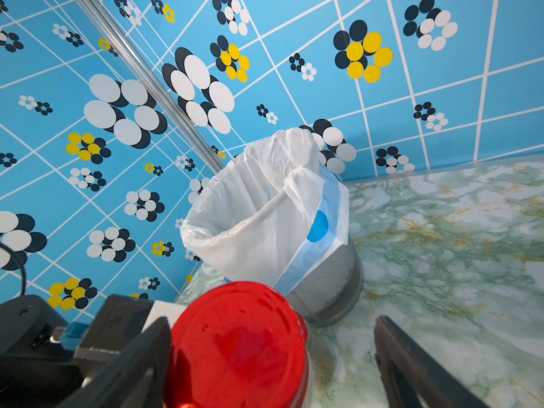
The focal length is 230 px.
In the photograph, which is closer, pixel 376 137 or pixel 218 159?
pixel 376 137

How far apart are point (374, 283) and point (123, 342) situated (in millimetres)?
407

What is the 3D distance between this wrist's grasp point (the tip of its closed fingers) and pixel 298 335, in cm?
1.3

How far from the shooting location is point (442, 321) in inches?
13.05

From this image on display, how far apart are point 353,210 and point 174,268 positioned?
62.4cm

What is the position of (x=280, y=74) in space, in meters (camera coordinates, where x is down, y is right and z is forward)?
(-0.300, 0.021, 0.562)

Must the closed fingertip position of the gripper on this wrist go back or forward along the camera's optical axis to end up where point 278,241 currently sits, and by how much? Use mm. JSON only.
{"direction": "forward", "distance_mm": 172}

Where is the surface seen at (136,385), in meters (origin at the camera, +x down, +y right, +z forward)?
(0.056, -0.045, 0.076)

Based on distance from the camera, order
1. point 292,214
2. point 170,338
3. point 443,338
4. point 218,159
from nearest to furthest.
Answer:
point 170,338, point 292,214, point 443,338, point 218,159

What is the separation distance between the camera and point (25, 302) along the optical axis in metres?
0.163

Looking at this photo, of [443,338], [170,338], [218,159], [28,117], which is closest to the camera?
[170,338]

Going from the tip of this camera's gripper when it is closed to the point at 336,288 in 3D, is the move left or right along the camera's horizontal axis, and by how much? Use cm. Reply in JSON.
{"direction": "right", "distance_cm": 11.2}

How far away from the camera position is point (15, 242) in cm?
52.5

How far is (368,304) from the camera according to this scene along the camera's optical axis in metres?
0.400

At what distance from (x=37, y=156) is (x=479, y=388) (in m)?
0.932

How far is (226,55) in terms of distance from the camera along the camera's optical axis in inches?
23.06

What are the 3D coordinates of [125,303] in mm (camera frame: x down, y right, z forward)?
(53, -84, 129)

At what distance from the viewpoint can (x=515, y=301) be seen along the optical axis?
305 mm

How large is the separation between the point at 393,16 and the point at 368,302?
46.6cm

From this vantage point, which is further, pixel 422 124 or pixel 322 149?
pixel 322 149

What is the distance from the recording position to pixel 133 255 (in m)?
0.708

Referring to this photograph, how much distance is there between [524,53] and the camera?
1.164 ft

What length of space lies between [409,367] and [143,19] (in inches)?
33.93

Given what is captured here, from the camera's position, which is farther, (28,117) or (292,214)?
(28,117)

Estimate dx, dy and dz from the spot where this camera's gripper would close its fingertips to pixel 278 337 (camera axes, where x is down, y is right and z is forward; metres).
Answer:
(0.004, 0.004, 0.001)

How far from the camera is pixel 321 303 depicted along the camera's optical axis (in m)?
0.390

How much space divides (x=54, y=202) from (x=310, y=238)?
697 mm
